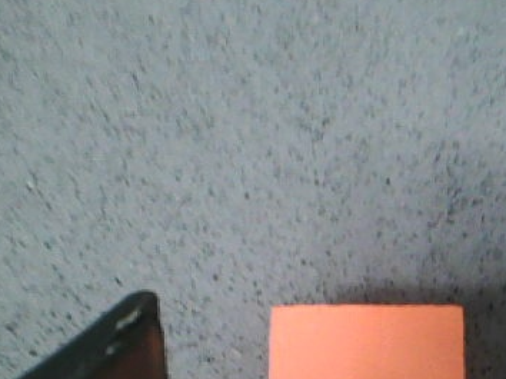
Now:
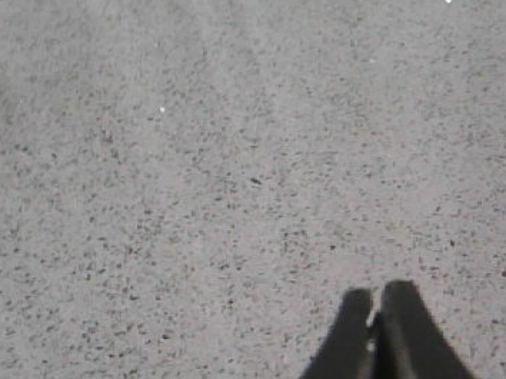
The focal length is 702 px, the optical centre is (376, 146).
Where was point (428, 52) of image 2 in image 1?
[425, 200]
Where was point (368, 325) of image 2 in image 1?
on the gripper
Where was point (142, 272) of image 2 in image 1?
out of view
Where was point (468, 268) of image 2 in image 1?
out of view
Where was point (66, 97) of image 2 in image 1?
out of view
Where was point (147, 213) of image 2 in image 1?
out of view
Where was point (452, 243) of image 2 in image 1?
out of view
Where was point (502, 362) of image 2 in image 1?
out of view
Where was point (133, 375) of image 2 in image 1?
out of view
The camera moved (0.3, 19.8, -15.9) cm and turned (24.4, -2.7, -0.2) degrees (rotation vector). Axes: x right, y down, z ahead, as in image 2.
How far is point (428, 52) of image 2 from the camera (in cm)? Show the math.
In image 1: (425, 200)
Lens distortion: small
With the camera's turn undone = (425, 200) rotated by (-24.4, 2.7, 0.2) degrees = (467, 533)
Disparity in y = 533 − 52 = 481 px
Pixels from centre = 533 − 146 = 387 px
Depth = (focal length × move down − pixels from centre × move ahead) ÷ disparity = (702 × 19.8 − 387 × (-15.9)) ÷ 481 = (13899.6 − (-6153.3)) ÷ 481 = 20052.9 ÷ 481 = 41.7 cm
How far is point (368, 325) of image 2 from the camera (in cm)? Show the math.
In image 1: it moves with the camera, so can't triangulate
Depth by eye ≈ 9.7 cm
